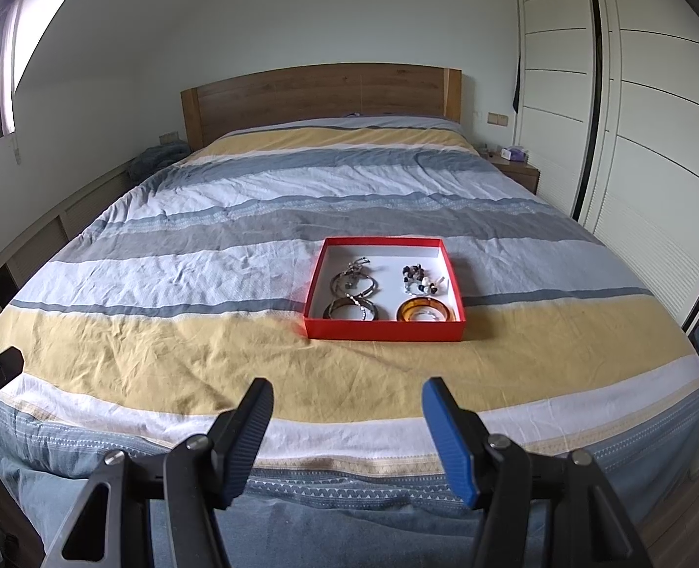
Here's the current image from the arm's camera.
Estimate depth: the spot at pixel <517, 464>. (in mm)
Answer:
61 millimeters
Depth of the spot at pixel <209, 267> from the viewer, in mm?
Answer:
530 millimeters
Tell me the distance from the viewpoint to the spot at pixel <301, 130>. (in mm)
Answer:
1470 millimeters
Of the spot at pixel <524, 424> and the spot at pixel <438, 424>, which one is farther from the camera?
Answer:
The spot at pixel <524, 424>
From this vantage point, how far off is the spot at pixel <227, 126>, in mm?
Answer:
1734 millimeters
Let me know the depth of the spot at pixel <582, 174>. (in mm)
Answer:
1215 millimeters
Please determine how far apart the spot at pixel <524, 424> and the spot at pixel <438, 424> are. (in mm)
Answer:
253 millimeters
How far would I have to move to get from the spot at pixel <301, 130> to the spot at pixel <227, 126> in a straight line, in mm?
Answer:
675 millimeters
